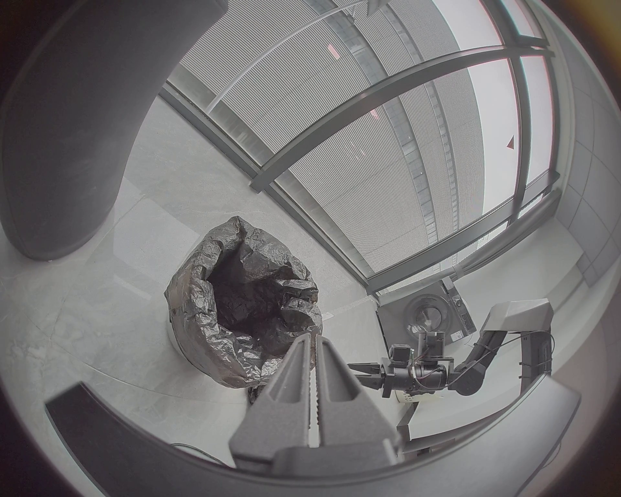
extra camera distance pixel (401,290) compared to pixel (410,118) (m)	0.955
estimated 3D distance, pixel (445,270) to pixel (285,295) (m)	1.775
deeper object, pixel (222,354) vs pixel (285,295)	pixel (285,295)
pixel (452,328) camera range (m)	1.017
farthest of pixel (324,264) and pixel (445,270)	pixel (445,270)
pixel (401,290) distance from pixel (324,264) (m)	1.074
